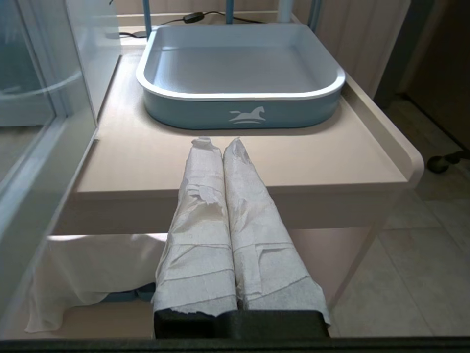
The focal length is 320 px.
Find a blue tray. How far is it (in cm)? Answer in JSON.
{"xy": [241, 105], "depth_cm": 47.6}
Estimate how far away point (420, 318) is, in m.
1.158
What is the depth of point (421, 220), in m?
1.462
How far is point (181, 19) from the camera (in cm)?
88.1
